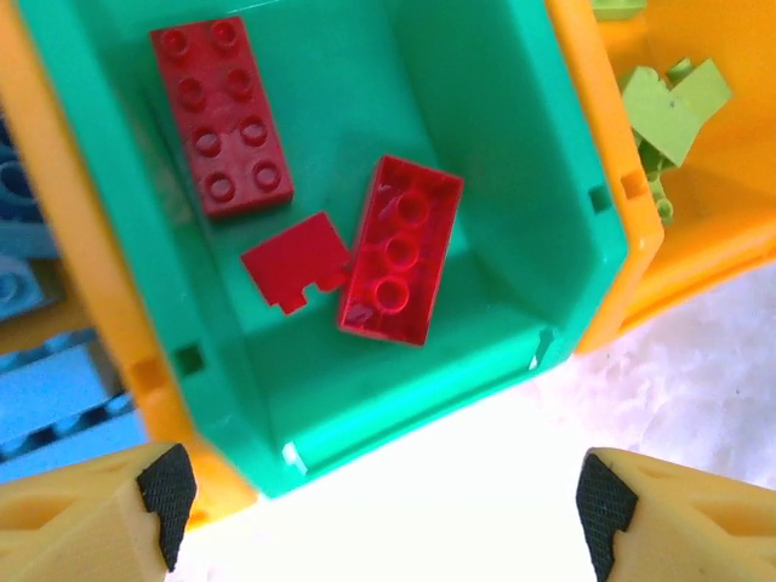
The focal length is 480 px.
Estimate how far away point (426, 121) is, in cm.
19.5
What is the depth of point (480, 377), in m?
0.166
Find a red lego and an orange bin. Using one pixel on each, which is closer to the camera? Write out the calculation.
Red lego: at (238, 169), depth ≈ 16.2 cm
Orange bin: at (61, 181), depth ≈ 10.1 cm
Depths: 10.1 < 16.2
Closer: orange bin
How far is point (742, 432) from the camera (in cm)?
23.9
